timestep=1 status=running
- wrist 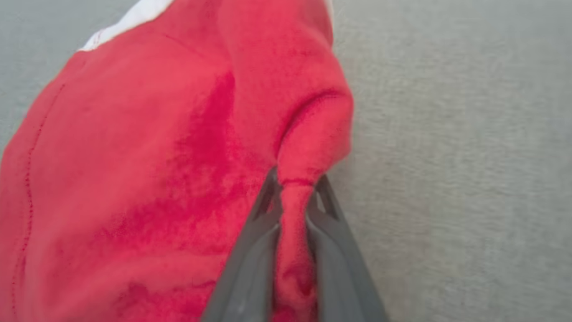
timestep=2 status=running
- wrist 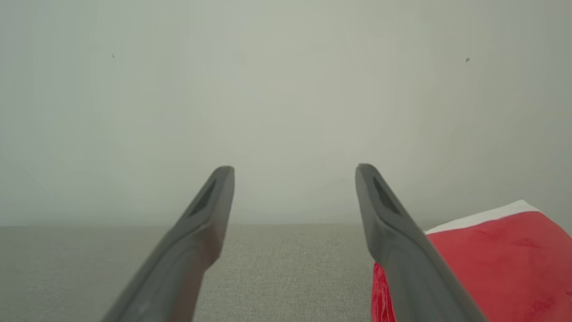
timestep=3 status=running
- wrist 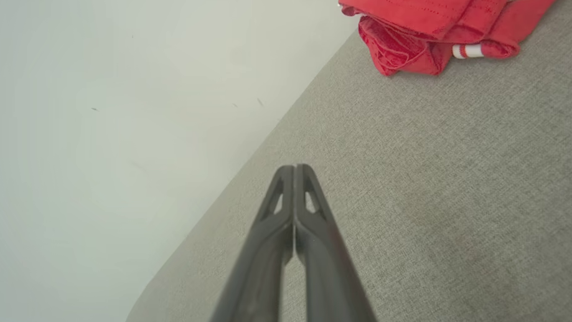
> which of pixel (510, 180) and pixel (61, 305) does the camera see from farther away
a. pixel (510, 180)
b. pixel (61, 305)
b.
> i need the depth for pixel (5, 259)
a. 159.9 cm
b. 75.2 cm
b.
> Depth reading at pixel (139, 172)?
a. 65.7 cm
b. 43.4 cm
a.
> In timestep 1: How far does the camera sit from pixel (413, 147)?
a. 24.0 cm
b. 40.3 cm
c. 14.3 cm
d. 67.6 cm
c.
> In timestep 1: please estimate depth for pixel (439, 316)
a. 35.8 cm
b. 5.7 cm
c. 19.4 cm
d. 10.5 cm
d.
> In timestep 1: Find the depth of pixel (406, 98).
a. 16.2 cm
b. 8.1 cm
a.
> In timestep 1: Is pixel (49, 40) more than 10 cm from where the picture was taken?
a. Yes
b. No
a.
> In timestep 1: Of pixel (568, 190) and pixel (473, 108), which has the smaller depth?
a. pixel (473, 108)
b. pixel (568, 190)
b.
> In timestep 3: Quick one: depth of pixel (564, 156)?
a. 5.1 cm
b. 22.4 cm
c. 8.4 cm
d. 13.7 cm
d.
